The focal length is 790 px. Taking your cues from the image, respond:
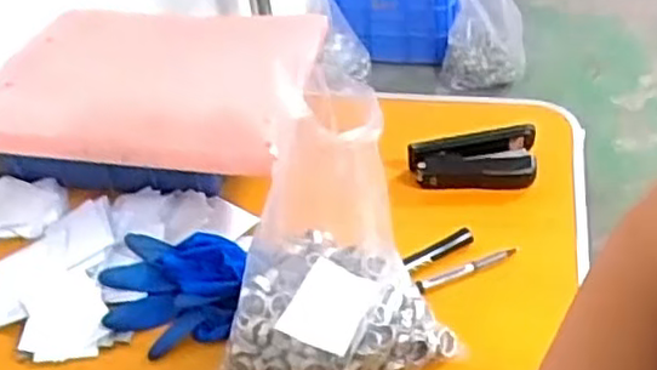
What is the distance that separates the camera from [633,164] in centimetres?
177.5

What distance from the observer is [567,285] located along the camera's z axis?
671 millimetres

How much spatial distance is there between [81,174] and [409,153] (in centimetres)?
32.3

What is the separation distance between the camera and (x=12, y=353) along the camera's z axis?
665 millimetres

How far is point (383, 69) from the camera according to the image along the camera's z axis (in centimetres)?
195.3

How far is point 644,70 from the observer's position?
2071 mm

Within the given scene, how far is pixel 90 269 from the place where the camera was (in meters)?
0.711

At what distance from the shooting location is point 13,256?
2.386 feet

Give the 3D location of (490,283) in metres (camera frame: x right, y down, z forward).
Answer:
(0.141, 0.085, 0.677)

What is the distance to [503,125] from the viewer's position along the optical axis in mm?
769

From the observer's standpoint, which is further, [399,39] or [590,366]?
[399,39]

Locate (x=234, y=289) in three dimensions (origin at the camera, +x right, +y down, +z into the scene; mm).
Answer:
(-78, 87, 658)

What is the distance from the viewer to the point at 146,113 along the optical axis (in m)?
0.701

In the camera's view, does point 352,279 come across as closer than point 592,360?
No

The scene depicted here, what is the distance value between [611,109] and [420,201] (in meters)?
1.172

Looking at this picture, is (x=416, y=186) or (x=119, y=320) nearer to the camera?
(x=119, y=320)

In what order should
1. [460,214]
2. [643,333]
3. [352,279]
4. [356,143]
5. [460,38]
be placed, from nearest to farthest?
[643,333], [356,143], [352,279], [460,214], [460,38]

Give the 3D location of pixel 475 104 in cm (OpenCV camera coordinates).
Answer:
(15.5, -8.4, 82.4)

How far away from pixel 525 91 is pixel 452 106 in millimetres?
1231

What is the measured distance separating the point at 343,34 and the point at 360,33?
7.7cm

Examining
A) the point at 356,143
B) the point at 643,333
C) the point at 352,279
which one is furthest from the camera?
the point at 352,279

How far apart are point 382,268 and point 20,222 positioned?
1.189 ft

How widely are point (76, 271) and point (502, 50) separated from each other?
4.612 ft
